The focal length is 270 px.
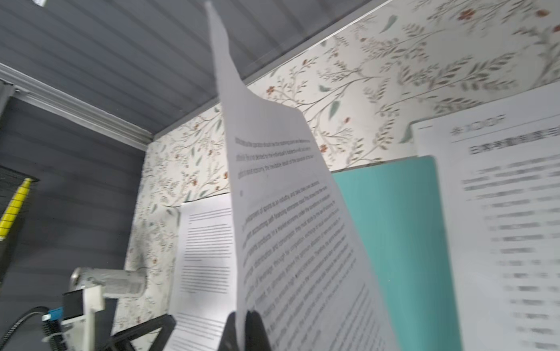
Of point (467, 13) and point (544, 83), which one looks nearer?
point (544, 83)

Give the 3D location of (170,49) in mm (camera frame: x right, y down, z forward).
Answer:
(-233, -249, 541)

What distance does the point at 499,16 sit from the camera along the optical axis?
331 mm

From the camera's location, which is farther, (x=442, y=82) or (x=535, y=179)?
(x=442, y=82)

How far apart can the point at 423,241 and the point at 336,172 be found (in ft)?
0.442

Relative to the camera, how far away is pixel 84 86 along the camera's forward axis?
2.072 feet

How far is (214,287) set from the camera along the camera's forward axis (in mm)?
470

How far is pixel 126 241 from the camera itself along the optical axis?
74.8 centimetres

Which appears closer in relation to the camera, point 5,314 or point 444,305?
point 444,305

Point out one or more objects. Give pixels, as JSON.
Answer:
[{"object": "lifted sheet", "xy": [290, 209]}]

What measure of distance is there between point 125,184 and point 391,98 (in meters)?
0.753

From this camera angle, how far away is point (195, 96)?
68.5cm

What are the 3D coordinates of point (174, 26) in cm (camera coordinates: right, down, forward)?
(-20.5, -26.6, 49.1)

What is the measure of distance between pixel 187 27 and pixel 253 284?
0.531 meters

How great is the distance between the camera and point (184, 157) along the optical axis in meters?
0.656

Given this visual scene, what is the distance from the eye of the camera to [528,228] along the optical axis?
0.876 ft

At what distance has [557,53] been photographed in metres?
0.293

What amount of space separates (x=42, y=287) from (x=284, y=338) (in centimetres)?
76.0
